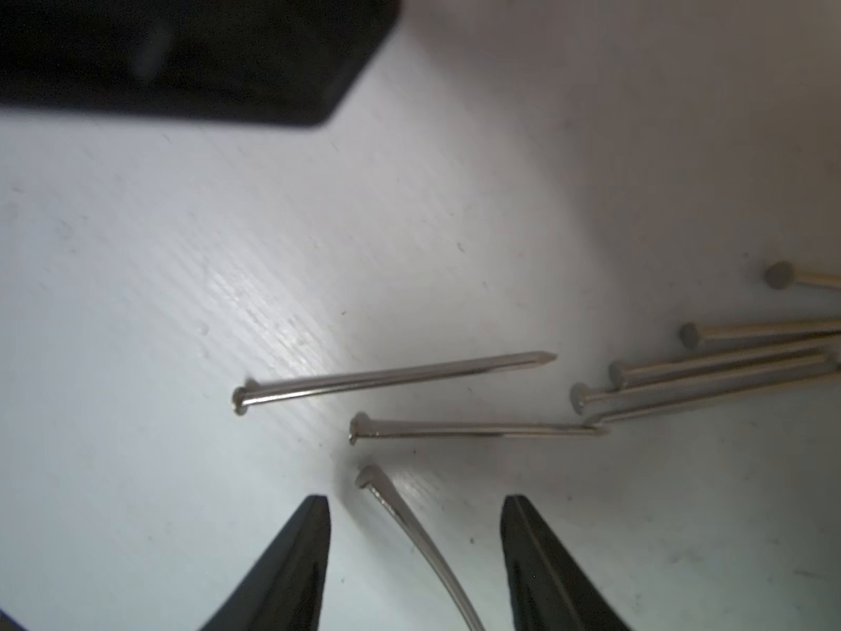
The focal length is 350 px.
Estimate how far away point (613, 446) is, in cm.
10.3
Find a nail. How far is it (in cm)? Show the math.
Position in the image: (253, 393)
Edges: (231, 399), (517, 353)
Size in pixels = √((517 − 231)² + (399 − 353)²) = 290 px
Physical size ≈ 7.9 cm
Distance = focal length × physical size ÷ size in pixels = 350 × 7.9 ÷ 290 = 9.5 cm
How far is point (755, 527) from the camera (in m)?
0.110
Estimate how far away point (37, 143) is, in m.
0.085
